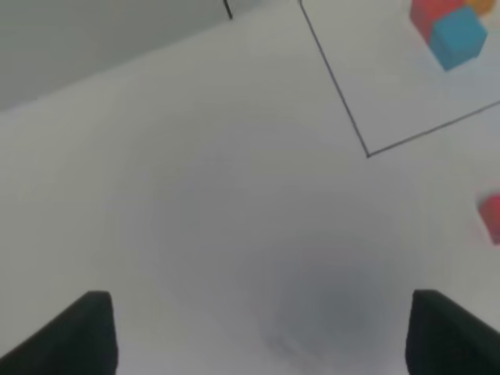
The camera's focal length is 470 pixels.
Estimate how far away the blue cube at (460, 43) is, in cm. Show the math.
True size ~ 5.1 cm
Endpoints: (444, 17), (470, 58)
Size in pixels = sqrt((470 - 444)**2 + (58 - 17)**2) = 49 px
Distance from the camera = focal length * true size / size in pixels = 470 * 5.1 / 49 = 48.9 cm
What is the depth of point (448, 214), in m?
0.477
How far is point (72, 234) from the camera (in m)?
0.582
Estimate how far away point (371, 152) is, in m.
0.515
